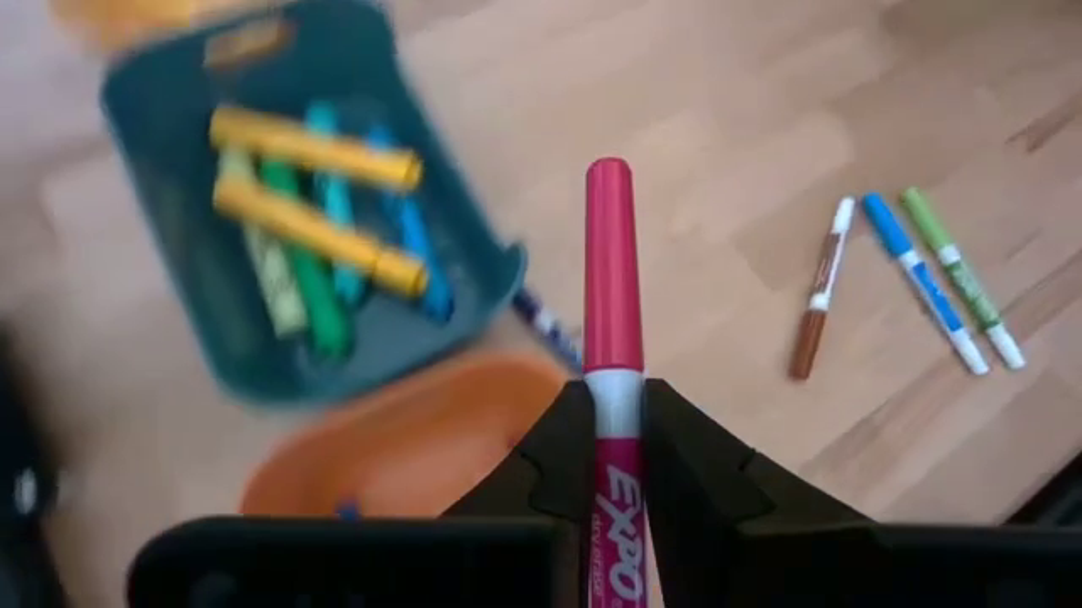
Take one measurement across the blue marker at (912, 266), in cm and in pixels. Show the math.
Real size: about 13.8 cm
Opposite edges: (866, 195), (982, 373)
Size in pixels = sqrt((982 - 866)^2 + (373 - 195)^2) = 212 px
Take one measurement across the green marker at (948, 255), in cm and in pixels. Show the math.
Real size: about 13.8 cm
Opposite edges: (906, 190), (1019, 366)
Size in pixels = sqrt((1019 - 906)^2 + (366 - 190)^2) = 209 px
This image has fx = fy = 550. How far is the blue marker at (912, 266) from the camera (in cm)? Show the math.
Depth = focal length * real size / size in pixels = 550 * 13.8 / 212 = 35.8 cm
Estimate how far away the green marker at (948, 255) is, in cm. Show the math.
Depth = focal length * real size / size in pixels = 550 * 13.8 / 209 = 36.3 cm
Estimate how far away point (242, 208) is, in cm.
29.8
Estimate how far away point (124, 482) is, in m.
0.280
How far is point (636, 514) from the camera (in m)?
0.073
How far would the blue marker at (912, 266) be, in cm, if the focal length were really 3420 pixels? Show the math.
Depth = focal length * real size / size in pixels = 3420 * 13.8 / 212 = 222.6 cm
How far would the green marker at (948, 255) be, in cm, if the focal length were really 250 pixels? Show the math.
Depth = focal length * real size / size in pixels = 250 * 13.8 / 209 = 16.5 cm
